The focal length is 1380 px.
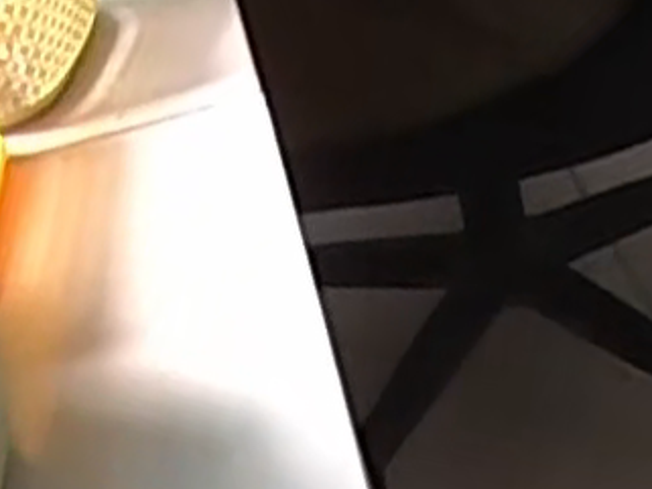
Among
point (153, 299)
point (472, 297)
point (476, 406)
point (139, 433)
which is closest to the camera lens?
point (139, 433)

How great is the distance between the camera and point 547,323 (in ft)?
4.464

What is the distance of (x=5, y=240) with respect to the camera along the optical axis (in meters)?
0.487

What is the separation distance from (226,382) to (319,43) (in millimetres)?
722

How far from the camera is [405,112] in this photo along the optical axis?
1.137m

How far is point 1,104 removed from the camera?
52.5 cm

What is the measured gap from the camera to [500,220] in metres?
1.525

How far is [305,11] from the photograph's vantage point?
1.085m

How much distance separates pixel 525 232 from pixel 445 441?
0.980ft

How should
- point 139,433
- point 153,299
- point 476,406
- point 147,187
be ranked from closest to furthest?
point 139,433 → point 153,299 → point 147,187 → point 476,406

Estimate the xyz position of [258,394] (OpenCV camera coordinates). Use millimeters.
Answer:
(-19, 42, 398)

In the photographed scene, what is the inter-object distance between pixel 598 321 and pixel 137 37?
2.818 ft

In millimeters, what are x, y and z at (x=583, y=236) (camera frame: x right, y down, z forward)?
(290, -9, 1528)

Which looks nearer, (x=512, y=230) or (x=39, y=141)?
(x=39, y=141)

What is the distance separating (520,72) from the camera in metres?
1.108

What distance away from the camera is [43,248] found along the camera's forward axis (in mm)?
477

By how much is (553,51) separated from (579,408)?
402 millimetres

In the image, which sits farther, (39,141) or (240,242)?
(39,141)

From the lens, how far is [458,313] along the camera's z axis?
1522 millimetres

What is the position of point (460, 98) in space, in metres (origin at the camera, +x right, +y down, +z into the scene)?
(0.110, -0.121, 1.125)

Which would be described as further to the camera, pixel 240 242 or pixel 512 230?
pixel 512 230

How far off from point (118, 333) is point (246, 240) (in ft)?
0.166

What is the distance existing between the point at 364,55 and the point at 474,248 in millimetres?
457
